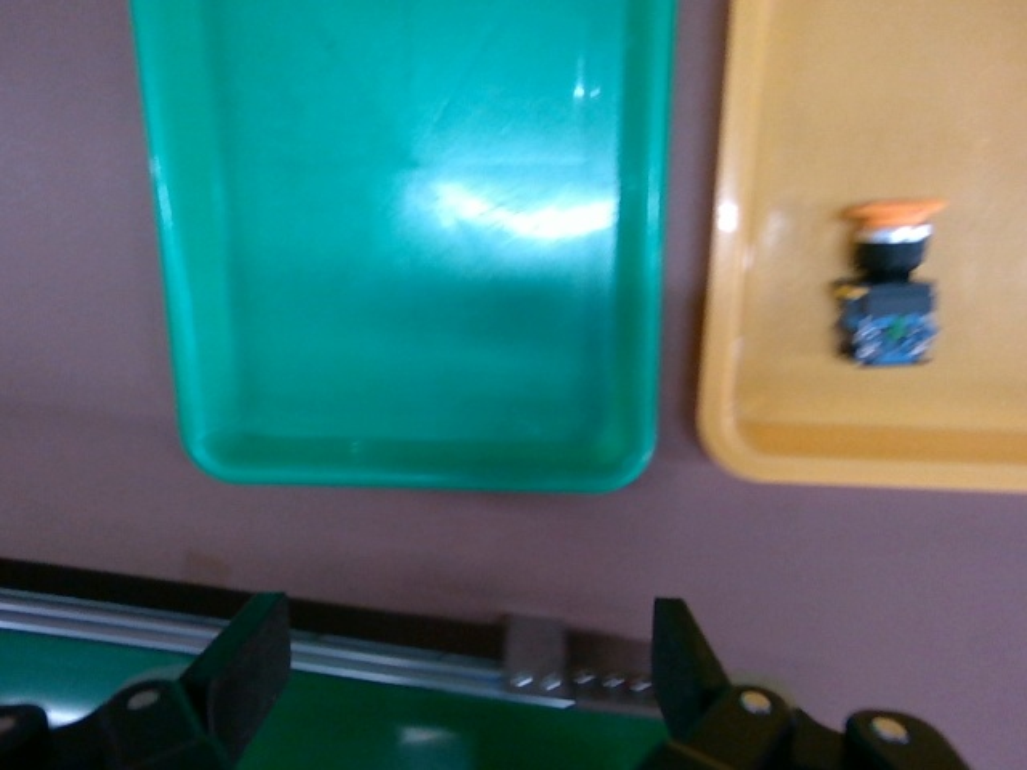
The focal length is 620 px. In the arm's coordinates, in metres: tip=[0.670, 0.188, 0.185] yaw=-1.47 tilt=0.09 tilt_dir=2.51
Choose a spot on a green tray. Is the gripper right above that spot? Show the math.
Green tray: at (408, 191)
Where the gripper would land: (515, 433)
Gap right in the image: about -0.053 m
Gap up in the image: about 0.130 m
Image right, in the arm's axes = (cos(yaw), sin(yaw)) = (cos(-1.47), sin(-1.47)) = (0.101, -0.995)
Image up, in the arm's axes = (-sin(yaw), cos(yaw)) = (0.995, 0.101)
Move = gap right * image right + gap up * image up = -0.053 * (0.101, -0.995) + 0.130 * (0.995, 0.101) = (0.124, 0.066) m
Target = tip + move = (0.670, 0.188) + (0.124, 0.066) = (0.794, 0.254) m
Distance to move = sqrt(0.124^2 + 0.066^2) = 0.140 m
Lined up (within 0.02 m)? 0.140 >= 0.02, so no
